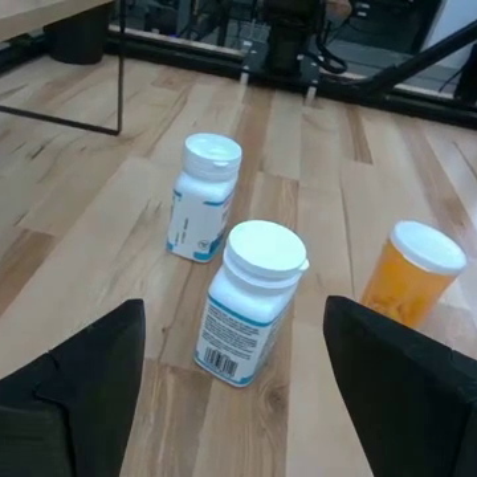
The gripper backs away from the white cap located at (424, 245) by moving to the left.
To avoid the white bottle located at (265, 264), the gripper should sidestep left.
